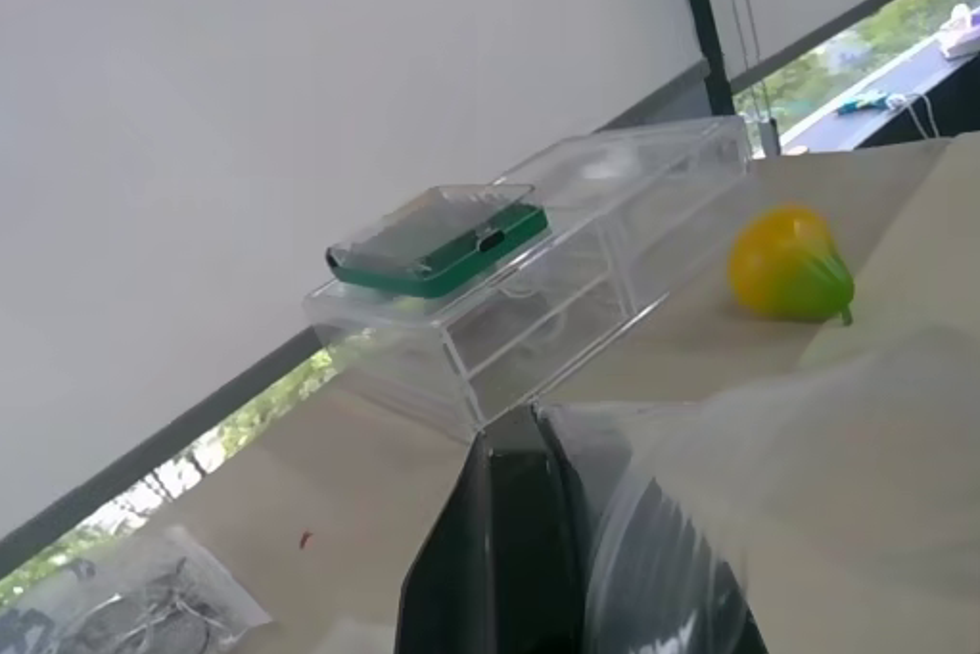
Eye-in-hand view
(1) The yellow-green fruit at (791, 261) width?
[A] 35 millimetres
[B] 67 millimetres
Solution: B
